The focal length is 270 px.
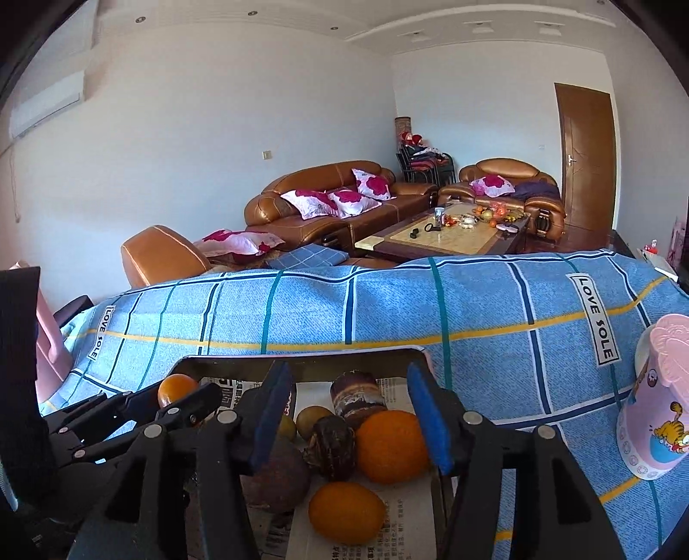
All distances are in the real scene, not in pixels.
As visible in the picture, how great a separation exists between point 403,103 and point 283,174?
2.649m

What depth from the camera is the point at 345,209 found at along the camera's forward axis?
2.281m

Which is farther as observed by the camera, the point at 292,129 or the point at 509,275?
the point at 292,129

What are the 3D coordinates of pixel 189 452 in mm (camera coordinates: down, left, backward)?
(52, 53, -65)

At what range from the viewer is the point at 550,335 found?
0.563ft

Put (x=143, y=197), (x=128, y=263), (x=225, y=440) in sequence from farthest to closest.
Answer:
(x=143, y=197), (x=128, y=263), (x=225, y=440)

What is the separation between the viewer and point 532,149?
259.6cm

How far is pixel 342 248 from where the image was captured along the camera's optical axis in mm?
2038

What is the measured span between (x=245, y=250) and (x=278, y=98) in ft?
6.935

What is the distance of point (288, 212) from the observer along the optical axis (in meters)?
2.198

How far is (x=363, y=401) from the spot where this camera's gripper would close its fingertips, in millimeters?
37

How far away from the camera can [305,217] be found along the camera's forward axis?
2.045m

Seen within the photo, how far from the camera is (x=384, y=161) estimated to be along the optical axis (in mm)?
3620

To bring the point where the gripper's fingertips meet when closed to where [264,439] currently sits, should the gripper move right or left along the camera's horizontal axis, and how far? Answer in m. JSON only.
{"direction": "left", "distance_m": 0.029}

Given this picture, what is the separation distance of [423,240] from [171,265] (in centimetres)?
124.6

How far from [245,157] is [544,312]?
105.97 inches

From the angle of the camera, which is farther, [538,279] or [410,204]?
[410,204]

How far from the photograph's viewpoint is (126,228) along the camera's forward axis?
1.543m

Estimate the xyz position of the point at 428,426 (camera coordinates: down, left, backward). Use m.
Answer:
(0.048, -0.030, -0.086)

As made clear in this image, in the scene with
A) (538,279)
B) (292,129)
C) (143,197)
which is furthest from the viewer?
(292,129)

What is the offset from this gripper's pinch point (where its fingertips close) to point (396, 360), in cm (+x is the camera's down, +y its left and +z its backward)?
(0.9, -3.4, -5.4)

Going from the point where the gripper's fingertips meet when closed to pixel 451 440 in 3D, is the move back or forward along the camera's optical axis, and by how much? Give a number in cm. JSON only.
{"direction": "back", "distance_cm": 6.0}

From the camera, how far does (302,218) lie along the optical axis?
6.892 feet

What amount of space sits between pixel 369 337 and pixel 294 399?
79 millimetres

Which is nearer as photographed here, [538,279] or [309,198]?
[538,279]

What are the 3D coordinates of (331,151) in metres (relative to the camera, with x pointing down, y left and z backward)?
(-1.787, 0.196, -2.907)

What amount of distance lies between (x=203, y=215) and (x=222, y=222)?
215 millimetres
